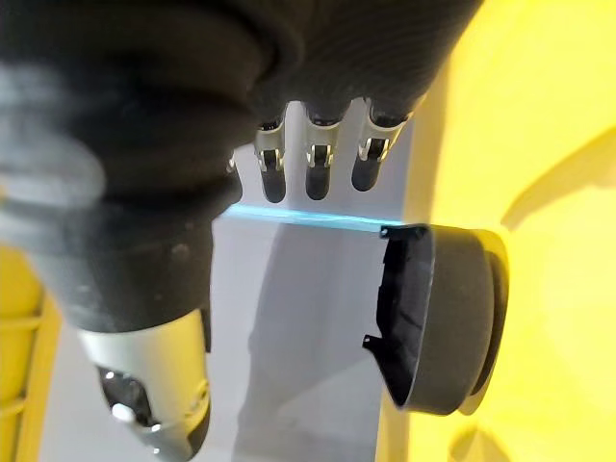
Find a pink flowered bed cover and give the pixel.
I don't see any pink flowered bed cover in this image.
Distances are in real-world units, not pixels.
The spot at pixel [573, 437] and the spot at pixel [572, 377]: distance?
Around 1.1 inches.
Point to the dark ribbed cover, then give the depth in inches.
[124, 144], 1.5 inches
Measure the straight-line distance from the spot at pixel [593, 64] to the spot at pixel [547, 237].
Around 3.4 inches.
